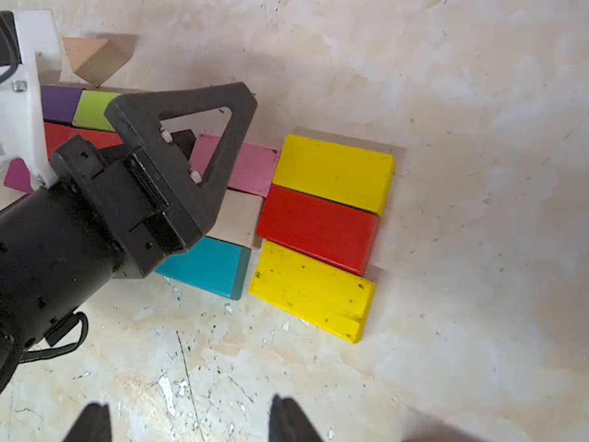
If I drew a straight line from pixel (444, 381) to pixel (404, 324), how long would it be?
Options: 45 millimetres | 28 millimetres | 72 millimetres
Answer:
28 millimetres
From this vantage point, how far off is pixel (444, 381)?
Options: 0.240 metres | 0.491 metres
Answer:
0.240 metres
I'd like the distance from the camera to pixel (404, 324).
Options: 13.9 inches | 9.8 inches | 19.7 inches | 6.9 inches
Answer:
9.8 inches
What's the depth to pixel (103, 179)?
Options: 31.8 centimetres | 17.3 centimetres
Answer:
17.3 centimetres
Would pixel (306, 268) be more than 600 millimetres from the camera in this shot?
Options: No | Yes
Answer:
No
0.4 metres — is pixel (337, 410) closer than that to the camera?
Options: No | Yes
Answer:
Yes
